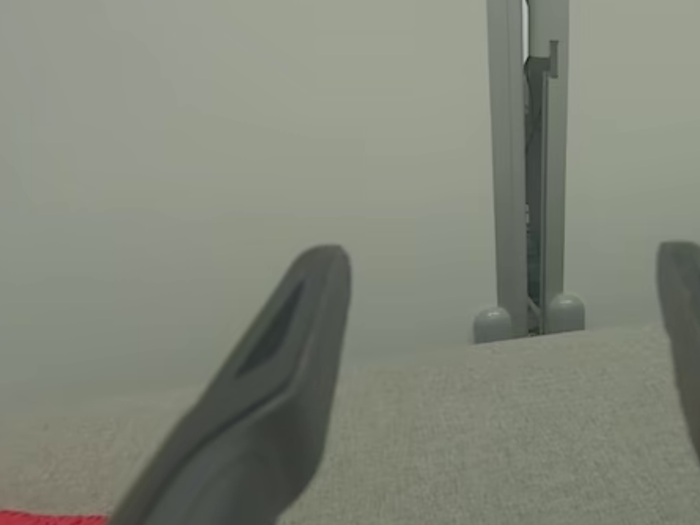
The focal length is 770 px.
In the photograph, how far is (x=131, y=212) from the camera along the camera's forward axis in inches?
28.76

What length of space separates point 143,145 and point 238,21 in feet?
0.45

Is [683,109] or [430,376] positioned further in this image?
[683,109]

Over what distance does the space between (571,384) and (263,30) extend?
403 millimetres

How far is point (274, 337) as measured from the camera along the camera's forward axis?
0.09m

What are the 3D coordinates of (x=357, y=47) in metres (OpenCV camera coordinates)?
(0.008, -0.183, 0.662)

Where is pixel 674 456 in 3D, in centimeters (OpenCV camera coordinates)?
(14.8, 9.1, 34.1)

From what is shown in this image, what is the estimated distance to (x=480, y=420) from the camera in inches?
15.75

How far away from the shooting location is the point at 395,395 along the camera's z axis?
43.8cm

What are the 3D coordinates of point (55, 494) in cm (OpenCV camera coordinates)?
(-13.4, 10.8, 40.4)

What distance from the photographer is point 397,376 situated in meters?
0.46

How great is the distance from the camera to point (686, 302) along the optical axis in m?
0.09

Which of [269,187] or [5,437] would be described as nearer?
[5,437]

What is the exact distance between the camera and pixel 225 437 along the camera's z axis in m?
0.07

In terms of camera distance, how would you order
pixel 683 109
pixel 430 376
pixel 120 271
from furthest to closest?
pixel 120 271
pixel 683 109
pixel 430 376

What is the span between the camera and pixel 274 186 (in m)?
0.72

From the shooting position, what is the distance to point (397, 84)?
0.67 metres

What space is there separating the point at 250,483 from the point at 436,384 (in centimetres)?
38.0

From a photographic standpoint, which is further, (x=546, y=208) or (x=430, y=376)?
(x=546, y=208)

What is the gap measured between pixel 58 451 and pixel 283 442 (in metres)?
0.40

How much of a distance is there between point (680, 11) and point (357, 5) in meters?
0.29

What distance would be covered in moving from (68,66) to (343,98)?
22.1cm

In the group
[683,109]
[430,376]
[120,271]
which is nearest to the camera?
[430,376]
